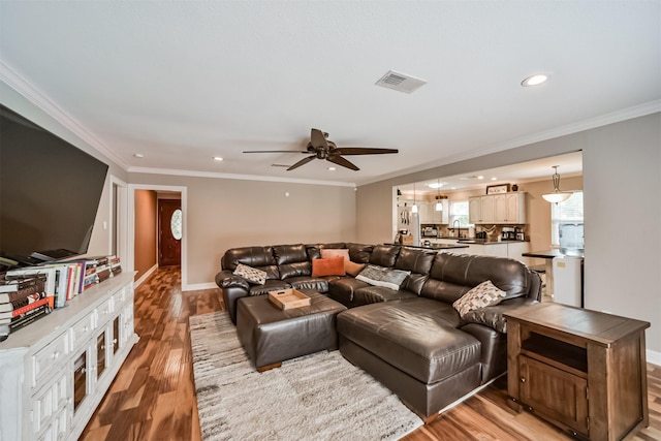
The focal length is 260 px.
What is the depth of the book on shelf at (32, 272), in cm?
167.8
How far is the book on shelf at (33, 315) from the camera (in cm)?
147.2
